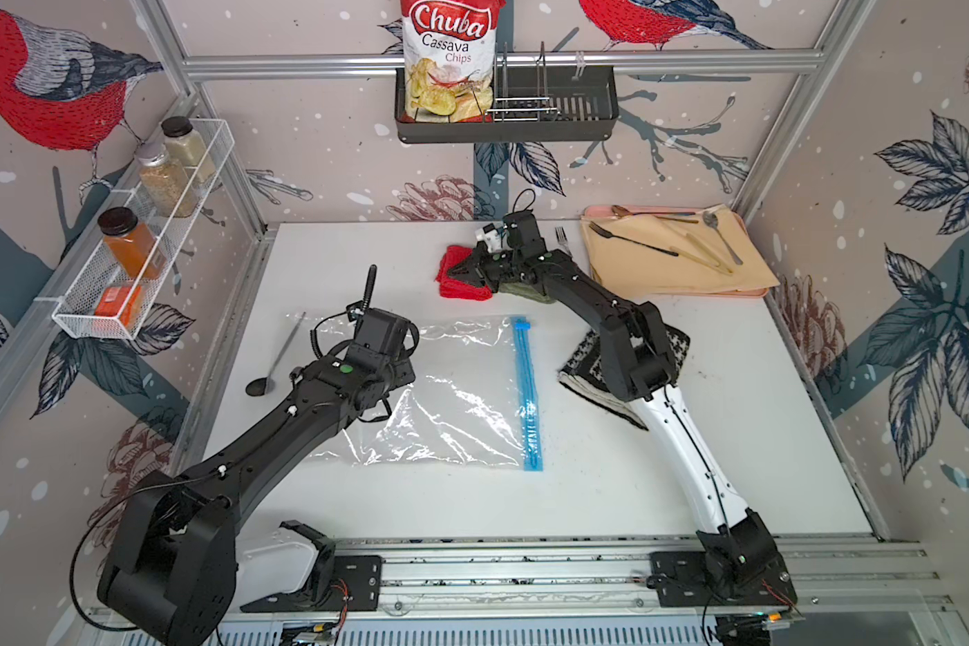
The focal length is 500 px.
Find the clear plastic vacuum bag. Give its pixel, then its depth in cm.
(469, 402), 87.7 cm
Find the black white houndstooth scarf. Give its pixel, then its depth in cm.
(584, 370), 92.9 cm
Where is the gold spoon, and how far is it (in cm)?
(618, 211), 124.7 cm
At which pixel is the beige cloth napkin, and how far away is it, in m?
(706, 249), 1.170 m
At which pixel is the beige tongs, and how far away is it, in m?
(719, 263), 1.145 m
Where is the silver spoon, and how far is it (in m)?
(710, 218), 1.228 m
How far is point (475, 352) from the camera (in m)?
0.998
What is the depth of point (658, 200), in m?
1.251
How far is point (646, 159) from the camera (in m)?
1.183
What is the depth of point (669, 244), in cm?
118.2
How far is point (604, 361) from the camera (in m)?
0.745
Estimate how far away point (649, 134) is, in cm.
113.4
